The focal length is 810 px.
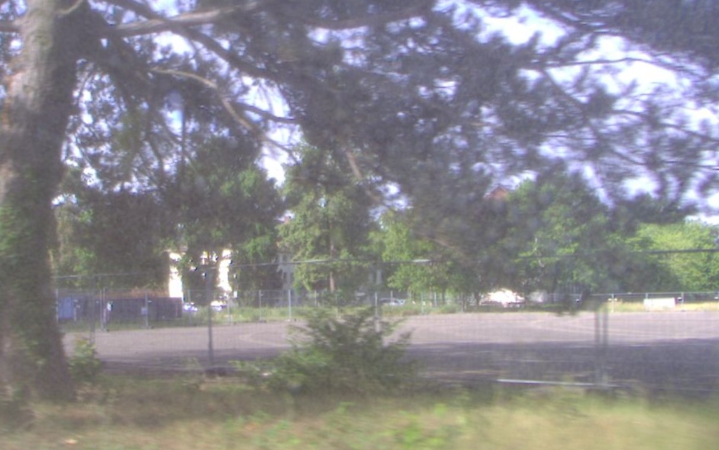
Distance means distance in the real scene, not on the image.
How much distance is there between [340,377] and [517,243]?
2.93 m

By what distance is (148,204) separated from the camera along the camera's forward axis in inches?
694

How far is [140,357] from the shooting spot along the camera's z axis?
19969 millimetres

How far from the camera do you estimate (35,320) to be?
8.30m

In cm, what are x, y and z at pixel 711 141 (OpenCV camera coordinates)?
(350, -78, 875)

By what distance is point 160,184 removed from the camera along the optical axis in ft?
48.8

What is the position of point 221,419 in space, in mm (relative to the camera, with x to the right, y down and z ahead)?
(-1308, 1770, 7484)

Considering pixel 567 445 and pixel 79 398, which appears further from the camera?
pixel 79 398

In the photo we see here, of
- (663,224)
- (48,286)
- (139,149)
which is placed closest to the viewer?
(48,286)

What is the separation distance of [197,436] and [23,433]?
56.0 inches

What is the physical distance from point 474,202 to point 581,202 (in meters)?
2.17

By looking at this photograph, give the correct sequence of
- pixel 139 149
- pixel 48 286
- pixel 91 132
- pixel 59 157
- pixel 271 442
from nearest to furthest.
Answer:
pixel 271 442 < pixel 48 286 < pixel 59 157 < pixel 139 149 < pixel 91 132

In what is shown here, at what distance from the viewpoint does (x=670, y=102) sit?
846 cm

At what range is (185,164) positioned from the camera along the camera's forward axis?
14.7 m

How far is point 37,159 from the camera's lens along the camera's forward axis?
8.92 meters

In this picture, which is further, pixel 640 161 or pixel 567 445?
pixel 640 161

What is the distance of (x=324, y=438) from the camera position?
591 centimetres

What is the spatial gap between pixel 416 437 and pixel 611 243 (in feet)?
13.1

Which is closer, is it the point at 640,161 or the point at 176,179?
the point at 640,161

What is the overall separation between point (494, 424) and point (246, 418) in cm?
229

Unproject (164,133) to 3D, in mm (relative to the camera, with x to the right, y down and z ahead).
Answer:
(-3275, -1466, 13450)

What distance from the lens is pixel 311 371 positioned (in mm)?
11268

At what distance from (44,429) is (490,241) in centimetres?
636
